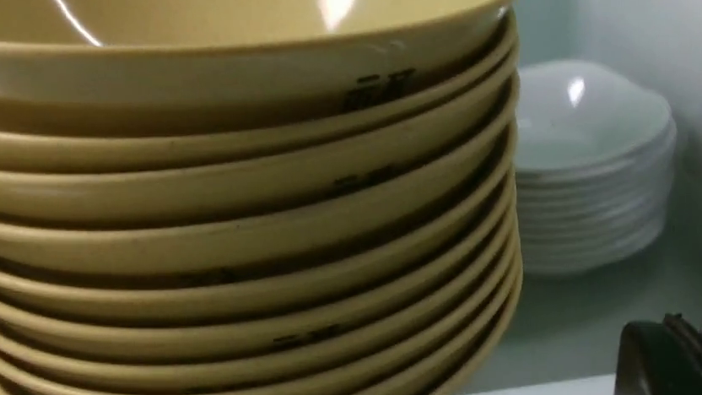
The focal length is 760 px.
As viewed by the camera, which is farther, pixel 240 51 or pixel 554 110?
pixel 554 110

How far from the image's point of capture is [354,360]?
9.32 inches

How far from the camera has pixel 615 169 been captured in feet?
1.202

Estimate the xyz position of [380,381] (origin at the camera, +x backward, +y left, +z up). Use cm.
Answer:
(-24.3, -1.0, -5.8)

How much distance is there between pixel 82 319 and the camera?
0.224 meters

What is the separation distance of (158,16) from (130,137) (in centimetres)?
16.6

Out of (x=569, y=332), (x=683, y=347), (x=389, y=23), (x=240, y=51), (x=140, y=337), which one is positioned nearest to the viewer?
(x=683, y=347)

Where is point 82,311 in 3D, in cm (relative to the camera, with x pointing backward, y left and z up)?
(-22.0, 7.5, -3.2)

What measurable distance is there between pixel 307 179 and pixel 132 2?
0.183m

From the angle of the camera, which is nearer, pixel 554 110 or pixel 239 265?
pixel 239 265

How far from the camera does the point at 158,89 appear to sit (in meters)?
0.183

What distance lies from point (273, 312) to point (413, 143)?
6.3cm

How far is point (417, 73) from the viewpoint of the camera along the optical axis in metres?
0.208

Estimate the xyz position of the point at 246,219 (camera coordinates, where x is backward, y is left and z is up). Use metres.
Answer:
(-0.202, 0.027, -0.006)

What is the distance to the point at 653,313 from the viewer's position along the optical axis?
1.287ft

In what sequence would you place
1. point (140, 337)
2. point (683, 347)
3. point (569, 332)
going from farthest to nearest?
point (569, 332) > point (140, 337) > point (683, 347)

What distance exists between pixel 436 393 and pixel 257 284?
0.268 feet

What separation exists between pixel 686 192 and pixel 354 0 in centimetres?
23.3

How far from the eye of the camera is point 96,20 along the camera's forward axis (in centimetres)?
33.3

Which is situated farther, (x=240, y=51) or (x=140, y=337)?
(x=140, y=337)

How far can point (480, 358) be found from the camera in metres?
0.267

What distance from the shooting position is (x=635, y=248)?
1.280 ft
